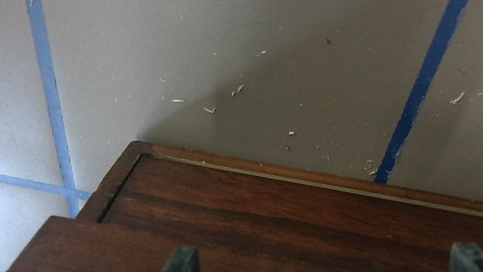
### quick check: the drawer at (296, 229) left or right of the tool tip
left

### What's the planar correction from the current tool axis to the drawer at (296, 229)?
left: 1.2 centimeters, down: 3.6 centimeters

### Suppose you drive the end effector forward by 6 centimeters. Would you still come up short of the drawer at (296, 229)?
yes

